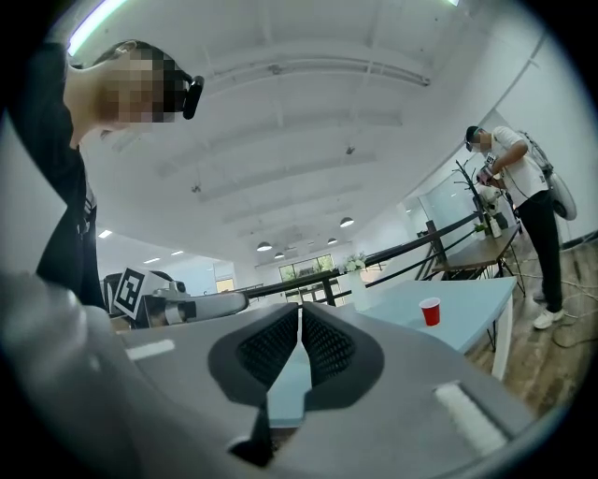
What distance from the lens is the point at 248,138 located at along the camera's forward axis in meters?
2.359

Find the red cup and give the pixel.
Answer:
[429,312]

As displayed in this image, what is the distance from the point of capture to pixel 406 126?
234.7 centimetres

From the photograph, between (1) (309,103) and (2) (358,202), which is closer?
(1) (309,103)

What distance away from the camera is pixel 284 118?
2.160 meters

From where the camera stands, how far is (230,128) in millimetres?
2035

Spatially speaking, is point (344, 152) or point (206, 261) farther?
point (206, 261)

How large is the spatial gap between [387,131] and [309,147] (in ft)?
6.718

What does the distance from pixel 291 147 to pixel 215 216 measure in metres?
3.418

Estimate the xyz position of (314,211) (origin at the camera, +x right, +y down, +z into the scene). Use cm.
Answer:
(63.5, -93.1, 594.8)

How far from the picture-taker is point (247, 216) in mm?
4899

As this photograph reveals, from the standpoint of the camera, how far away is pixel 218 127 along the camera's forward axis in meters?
1.920

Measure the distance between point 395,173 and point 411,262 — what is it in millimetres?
2464

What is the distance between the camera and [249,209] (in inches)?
185.66

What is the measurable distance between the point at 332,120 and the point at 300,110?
715mm

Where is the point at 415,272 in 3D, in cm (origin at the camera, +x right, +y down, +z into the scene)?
(245.2, 82.4, 245.9)

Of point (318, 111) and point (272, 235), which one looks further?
point (272, 235)

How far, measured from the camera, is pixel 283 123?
2.254m
